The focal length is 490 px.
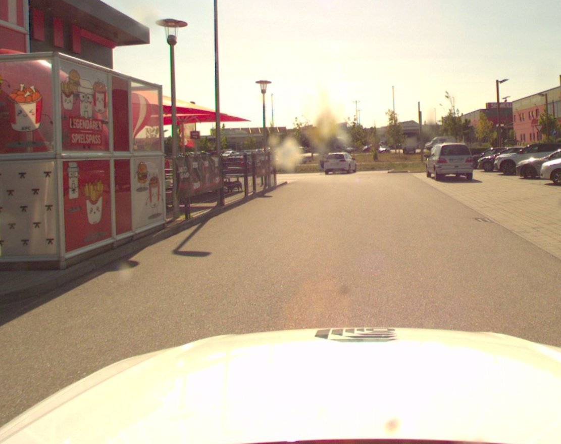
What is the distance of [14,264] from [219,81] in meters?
7.63

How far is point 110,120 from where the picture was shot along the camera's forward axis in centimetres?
744

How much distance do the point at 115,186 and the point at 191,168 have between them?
9.64 ft

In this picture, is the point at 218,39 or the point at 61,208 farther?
the point at 218,39

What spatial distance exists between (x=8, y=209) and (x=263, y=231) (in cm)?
398

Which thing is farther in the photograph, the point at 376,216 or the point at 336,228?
the point at 376,216

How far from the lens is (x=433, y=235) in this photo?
8.21m

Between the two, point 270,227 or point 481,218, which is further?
point 481,218

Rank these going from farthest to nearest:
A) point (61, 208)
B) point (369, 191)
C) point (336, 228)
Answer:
point (369, 191)
point (336, 228)
point (61, 208)

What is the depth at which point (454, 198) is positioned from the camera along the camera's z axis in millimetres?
14076

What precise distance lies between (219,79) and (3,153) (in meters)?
6.58

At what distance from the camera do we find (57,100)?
6495 mm

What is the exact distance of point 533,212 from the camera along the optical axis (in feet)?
34.9

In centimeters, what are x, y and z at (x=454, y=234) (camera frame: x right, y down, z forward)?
(302, 23, 825)

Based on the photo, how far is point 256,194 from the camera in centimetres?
1553

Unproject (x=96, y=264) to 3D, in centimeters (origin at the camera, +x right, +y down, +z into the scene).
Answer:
(-228, 48, 677)

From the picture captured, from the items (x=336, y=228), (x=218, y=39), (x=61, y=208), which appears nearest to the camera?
(x=61, y=208)

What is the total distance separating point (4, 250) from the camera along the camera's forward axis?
6.55m

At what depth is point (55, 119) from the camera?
6.09 metres

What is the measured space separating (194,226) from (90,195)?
315 cm

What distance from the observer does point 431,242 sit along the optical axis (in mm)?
7634

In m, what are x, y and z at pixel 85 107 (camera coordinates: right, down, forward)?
(-2.53, -1.51, 6.71)

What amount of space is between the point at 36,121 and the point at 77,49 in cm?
1333
